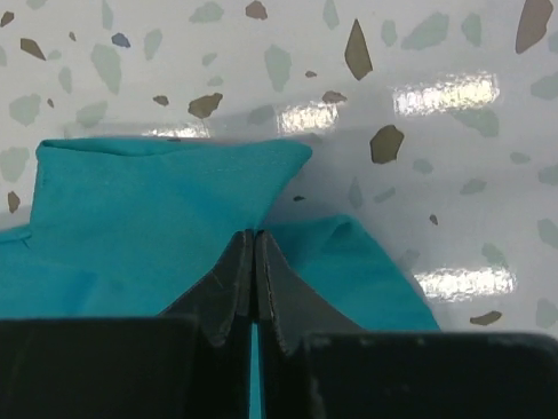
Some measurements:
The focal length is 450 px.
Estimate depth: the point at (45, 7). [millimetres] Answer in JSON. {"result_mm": 229}
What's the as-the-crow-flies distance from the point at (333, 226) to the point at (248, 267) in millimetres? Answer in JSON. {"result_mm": 116}
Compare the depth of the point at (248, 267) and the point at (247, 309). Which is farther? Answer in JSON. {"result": "point at (248, 267)"}
